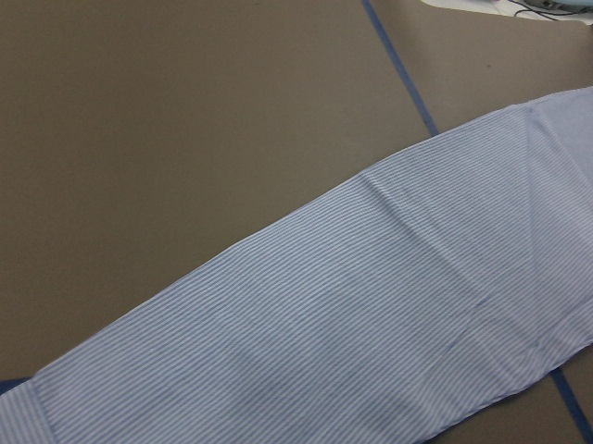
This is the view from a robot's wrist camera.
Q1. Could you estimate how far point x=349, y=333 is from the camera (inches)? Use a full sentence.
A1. From where the picture was taken, point x=349, y=333 is about 10.0 inches away.

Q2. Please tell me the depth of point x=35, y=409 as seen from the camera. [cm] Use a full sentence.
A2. Along the camera's viewing axis, point x=35, y=409 is 19.4 centimeters out.

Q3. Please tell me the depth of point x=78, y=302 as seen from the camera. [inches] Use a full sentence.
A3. Point x=78, y=302 appears at a camera distance of 9.1 inches.

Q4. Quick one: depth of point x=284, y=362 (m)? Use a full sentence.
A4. Looking through the camera, point x=284, y=362 is about 0.234 meters away.

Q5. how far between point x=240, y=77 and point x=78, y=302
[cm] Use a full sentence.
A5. The segment joining point x=240, y=77 and point x=78, y=302 has a length of 23.0 centimeters.

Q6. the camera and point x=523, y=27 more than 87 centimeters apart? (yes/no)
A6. no

